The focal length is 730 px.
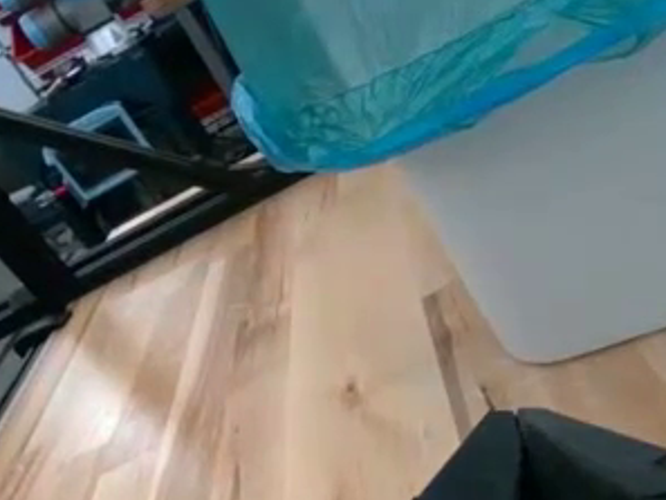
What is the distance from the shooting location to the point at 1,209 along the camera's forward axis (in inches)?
29.82

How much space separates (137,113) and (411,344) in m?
2.375

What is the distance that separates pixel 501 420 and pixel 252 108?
206 millimetres

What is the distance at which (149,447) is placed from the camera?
1.482 feet

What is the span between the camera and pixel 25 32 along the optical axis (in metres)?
2.619

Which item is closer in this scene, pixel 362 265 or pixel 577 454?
pixel 577 454

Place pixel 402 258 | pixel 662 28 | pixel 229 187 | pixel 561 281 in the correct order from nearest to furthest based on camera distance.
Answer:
pixel 662 28 → pixel 561 281 → pixel 402 258 → pixel 229 187

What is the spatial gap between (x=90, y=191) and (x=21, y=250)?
78.01 inches

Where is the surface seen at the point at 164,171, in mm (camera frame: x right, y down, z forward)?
(-159, -74, 744)

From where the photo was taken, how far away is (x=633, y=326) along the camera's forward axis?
0.302 m

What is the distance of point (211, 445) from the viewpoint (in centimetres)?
41.7

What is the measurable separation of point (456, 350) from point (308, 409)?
0.290 ft

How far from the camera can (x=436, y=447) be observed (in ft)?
1.043

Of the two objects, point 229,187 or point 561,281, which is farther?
point 229,187

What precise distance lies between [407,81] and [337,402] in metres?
0.199

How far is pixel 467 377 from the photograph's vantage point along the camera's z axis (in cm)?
34.7

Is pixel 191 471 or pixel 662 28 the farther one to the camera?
pixel 191 471

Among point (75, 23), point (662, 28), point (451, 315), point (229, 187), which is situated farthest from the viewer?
point (75, 23)

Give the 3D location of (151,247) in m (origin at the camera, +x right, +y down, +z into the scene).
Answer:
(-0.181, 0.000, 0.779)

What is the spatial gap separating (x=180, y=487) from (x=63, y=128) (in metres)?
0.442

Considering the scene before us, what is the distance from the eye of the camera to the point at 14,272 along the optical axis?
77.7cm

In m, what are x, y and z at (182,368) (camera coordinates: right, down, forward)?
(-0.102, 0.084, 0.521)

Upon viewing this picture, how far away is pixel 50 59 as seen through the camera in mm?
2745
